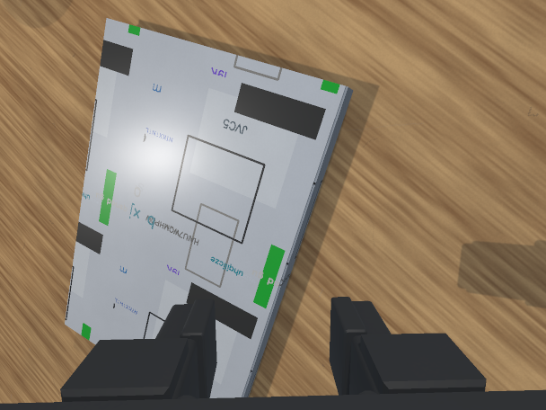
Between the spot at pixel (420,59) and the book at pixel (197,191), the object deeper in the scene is the book at pixel (197,191).
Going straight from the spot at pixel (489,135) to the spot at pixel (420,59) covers five centimetres.
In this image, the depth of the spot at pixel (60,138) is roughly twenty-six centimetres.
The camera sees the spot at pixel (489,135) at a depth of fifteen centimetres.
